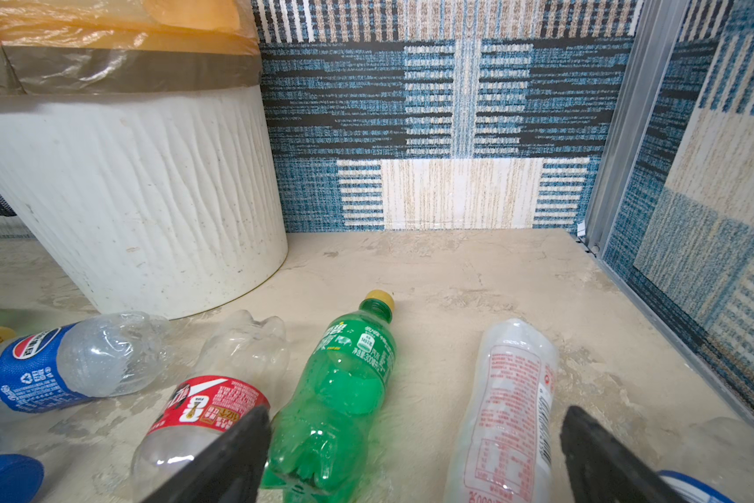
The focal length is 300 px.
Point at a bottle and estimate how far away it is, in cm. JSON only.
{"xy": [323, 424], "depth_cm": 17.0}
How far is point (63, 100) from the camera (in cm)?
20.1
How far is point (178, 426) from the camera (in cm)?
16.9
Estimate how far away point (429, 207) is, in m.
0.497
